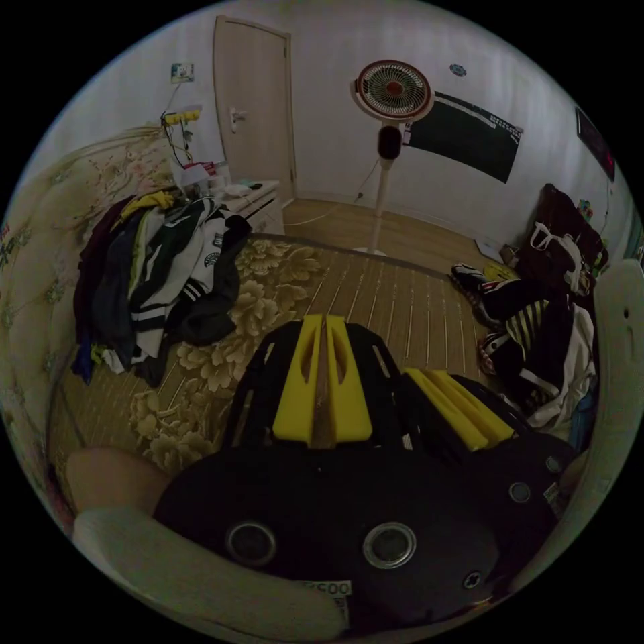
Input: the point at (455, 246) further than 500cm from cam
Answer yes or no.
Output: no
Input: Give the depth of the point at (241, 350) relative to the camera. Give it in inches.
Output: 23in or so.
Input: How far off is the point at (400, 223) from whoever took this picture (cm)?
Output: About 246cm.
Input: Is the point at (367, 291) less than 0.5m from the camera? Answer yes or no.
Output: no
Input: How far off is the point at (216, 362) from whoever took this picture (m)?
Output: I'd say 0.55m.
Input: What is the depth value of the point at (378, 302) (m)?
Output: It's about 0.70m away.
